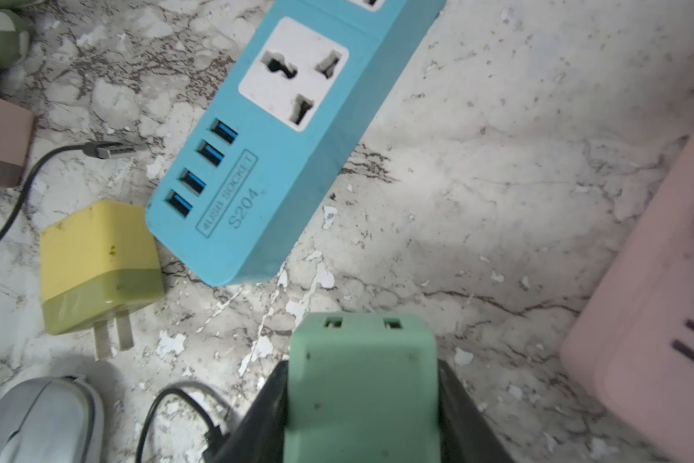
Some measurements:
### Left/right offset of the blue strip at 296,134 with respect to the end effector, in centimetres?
left 2.2

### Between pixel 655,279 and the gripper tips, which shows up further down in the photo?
the gripper tips

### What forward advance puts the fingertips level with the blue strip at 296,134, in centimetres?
4.4

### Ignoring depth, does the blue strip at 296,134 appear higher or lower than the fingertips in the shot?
higher

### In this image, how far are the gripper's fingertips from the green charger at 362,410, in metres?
0.022

